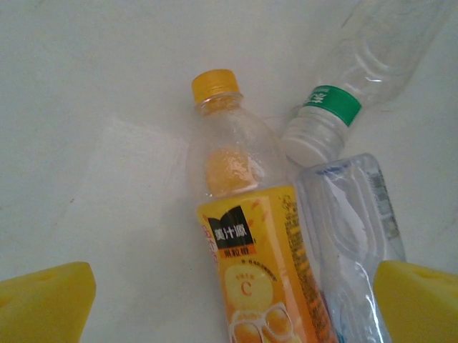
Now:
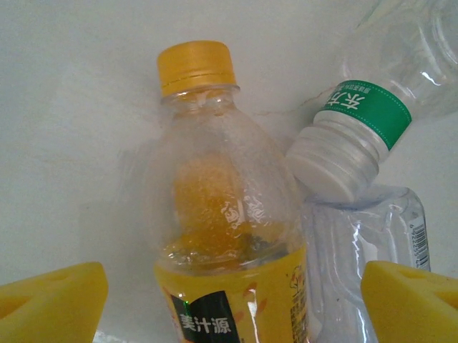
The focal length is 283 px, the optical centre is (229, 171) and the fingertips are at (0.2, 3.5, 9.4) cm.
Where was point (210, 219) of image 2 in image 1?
[229, 168]
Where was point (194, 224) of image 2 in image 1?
[220, 173]
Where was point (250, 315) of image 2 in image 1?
[257, 222]
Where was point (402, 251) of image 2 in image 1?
[364, 190]
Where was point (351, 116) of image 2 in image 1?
[319, 107]
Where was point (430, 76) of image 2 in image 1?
[370, 78]
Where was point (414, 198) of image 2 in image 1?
[369, 156]
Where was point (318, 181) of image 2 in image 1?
[303, 152]
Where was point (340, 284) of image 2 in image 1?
[329, 235]
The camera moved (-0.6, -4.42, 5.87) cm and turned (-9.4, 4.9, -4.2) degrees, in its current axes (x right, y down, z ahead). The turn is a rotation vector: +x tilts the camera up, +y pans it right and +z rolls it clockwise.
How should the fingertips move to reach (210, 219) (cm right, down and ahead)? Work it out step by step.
Match in image 1: (229, 168)
Lens distortion: small
Corrected for the turn = (229, 168) rotated by (9.4, -4.9, 4.2) degrees = (206, 120)
Disparity in y = 120 − 219 = -99 px
Pixels from centre = 120 − 171 = -51 px
Depth = (focal length × move down − pixels from centre × move ahead) ÷ disparity = (283 × (-4.42) − (-51) × 5.87) ÷ (-99) = (-1250.86 − (-299.37)) ÷ (-99) = -951.49 ÷ (-99) = 9.6 cm
Right of the camera = (x − centre x) × depth ÷ focal length = (210 − 229) × 9.6 ÷ 283 = -0.6 cm
Down from the camera = (y − centre y) × depth ÷ focal length = (219 − 171) × 9.6 ÷ 283 = 1.6 cm
Offset = (right, down, depth) − fingertips = (-0.6, 1.6, 9.6) − (0.2, 3.5, 9.4) = (-0.8, -1.9, 0.2) cm
Between the fingers? maybe
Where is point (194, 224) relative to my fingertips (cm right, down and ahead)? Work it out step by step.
Match in image 1: (220, 173)
Lens distortion: small
Corrected for the turn = (220, 173) rotated by (9.4, -4.9, 4.2) degrees = (197, 124)
Disparity in y = 124 − 224 = -100 px
Pixels from centre = 124 − 171 = -47 px
Depth = (focal length × move down − pixels from centre × move ahead) ÷ disparity = (283 × (-4.42) − (-47) × 5.87) ÷ (-100) = (-1250.86 − (-275.89)) ÷ (-100) = -974.97 ÷ (-100) = 9.7 cm
Right of the camera = (x − centre x) × depth ÷ focal length = (194 − 229) × 9.7 ÷ 283 = -1.2 cm
Down from the camera = (y − centre y) × depth ÷ focal length = (224 − 171) × 9.7 ÷ 283 = 1.8 cm
Offset = (right, down, depth) − fingertips = (-1.2, 1.8, 9.7) − (0.2, 3.5, 9.4) = (-1.4, -1.7, 0.3) cm
Between the fingers? maybe
